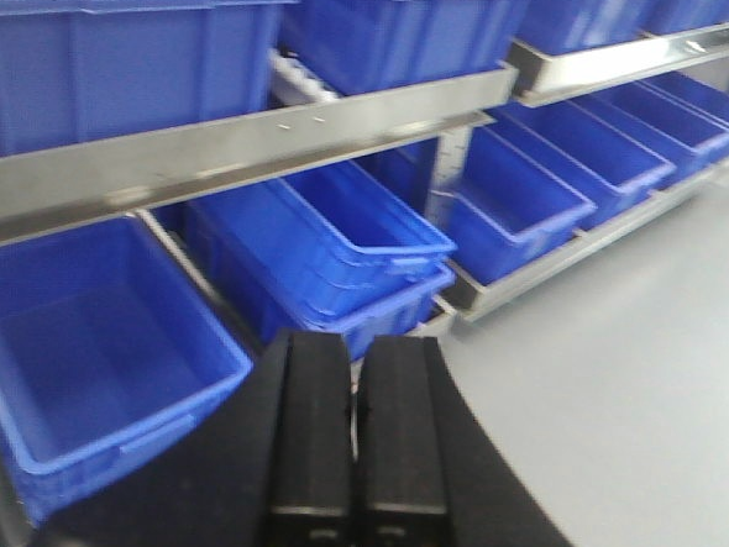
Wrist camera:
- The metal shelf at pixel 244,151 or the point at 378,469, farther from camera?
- The metal shelf at pixel 244,151.
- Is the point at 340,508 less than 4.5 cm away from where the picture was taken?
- Nope.
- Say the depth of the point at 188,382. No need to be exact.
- 107 cm.
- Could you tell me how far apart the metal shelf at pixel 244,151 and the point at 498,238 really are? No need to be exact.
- 77 cm.
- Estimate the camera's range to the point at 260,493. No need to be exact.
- 8 cm.
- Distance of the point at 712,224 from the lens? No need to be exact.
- 237 cm.
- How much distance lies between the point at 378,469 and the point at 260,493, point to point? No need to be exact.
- 2 cm.
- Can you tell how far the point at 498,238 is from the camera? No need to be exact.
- 137 cm.
